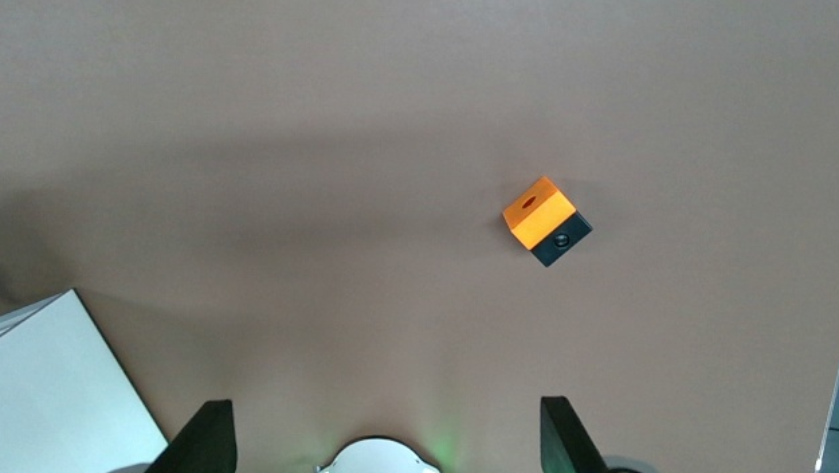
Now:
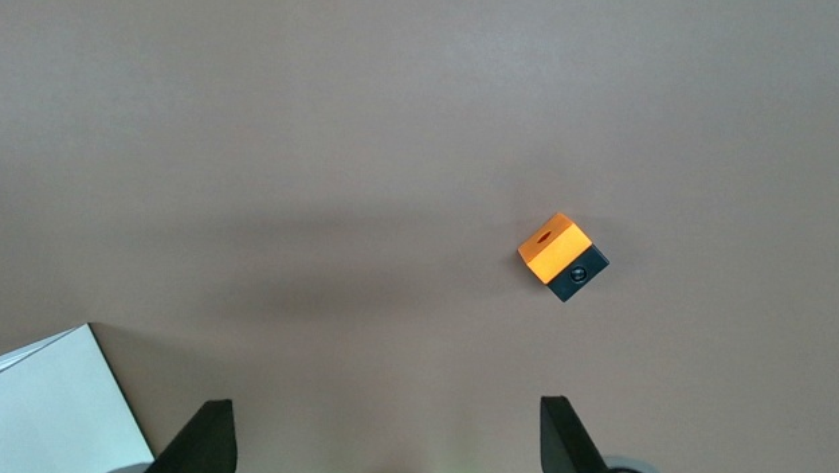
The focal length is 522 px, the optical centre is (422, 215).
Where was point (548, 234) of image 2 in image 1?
[533, 199]
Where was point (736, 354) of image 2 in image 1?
[711, 311]
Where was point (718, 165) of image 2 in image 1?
[706, 129]
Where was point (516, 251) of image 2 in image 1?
[500, 215]
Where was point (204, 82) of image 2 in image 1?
[176, 42]
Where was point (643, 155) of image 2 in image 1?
[631, 118]
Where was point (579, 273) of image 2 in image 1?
[562, 239]
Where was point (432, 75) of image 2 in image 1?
[416, 35]
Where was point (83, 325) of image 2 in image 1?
[69, 291]
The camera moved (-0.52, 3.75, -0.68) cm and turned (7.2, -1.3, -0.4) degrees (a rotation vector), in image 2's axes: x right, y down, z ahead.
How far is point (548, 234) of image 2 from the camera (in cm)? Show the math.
Same point in image 1: (533, 199)
Lens distortion: small
Without the rotation = (533, 199) rotated by (-7.2, 1.3, 0.4) degrees = (546, 266)
Disparity in y = 266 − 234 = 32 px
Pixels from centre = 266 − 215 = 51 px
Depth = (focal length × move down − pixels from centre × move ahead) ÷ disparity = (522 × 3.75 − 51 × (-0.68)) ÷ 32 = (1957.5 − (-34.68)) ÷ 32 = 1992.18 ÷ 32 = 62.3 cm
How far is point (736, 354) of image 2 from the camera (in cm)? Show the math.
Same point in image 1: (711, 311)
Lens distortion: small
Without the rotation = (711, 311) rotated by (-7.2, 1.3, 0.4) degrees = (735, 385)
Disparity in y = 385 − 354 = 31 px
Pixels from centre = 385 − 215 = 170 px
Depth = (focal length × move down − pixels from centre × move ahead) ÷ disparity = (522 × 3.75 − 170 × (-0.68)) ÷ 31 = (1957.5 − (-115.6)) ÷ 31 = 2073.1 ÷ 31 = 66.9 cm
